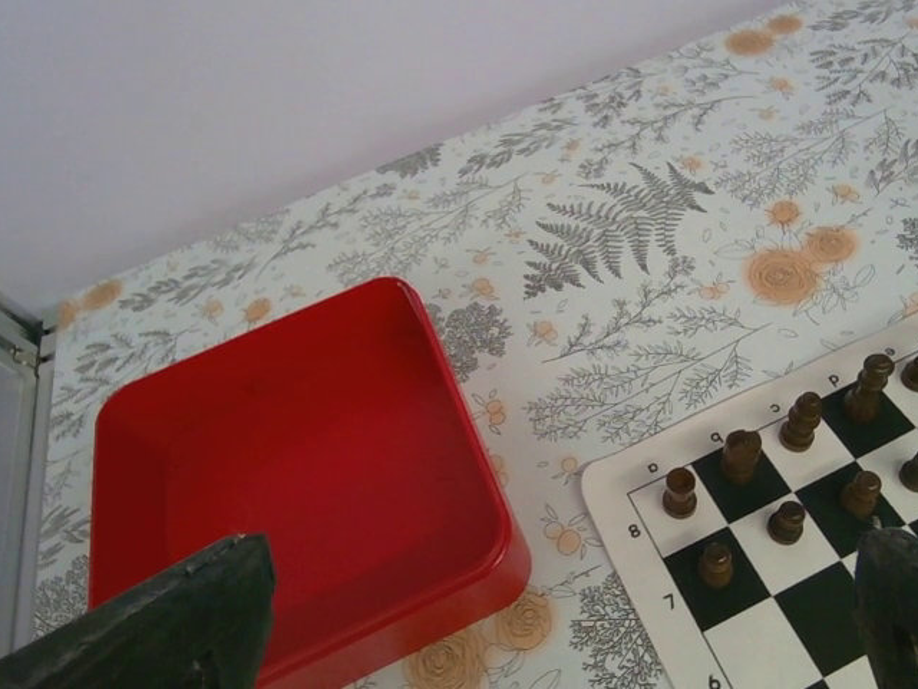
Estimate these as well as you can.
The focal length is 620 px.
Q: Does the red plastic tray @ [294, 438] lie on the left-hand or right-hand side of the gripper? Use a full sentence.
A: To grasp the red plastic tray @ [294, 438], the jaws have to slide left.
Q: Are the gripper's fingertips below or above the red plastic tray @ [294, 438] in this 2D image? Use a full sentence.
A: In the 2D image, the gripper's fingertips are below the red plastic tray @ [294, 438].
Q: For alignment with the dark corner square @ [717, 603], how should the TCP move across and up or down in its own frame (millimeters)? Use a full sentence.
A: To line the gripper up with the dark corner square @ [717, 603] in its own frame, it should move 74 millimeters to the right and 158 millimeters down.
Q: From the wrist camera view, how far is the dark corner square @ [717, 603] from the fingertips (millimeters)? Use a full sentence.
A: The gap from the gripper tips to the dark corner square @ [717, 603] is around 222 millimeters.
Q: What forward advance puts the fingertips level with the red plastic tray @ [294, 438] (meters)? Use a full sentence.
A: Depth-wise, along the approach, the red plastic tray @ [294, 438] lies in front of the fingers by 0.237 meters.
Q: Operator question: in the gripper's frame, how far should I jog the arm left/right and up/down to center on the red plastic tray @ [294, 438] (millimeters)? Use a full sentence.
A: In the end effector's frame, pointing the fingers straight at the red plastic tray @ [294, 438] calls for a shift of 157 millimeters to the left and 136 millimeters down.
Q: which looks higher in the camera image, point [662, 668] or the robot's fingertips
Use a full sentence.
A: The robot's fingertips are higher in the camera image.
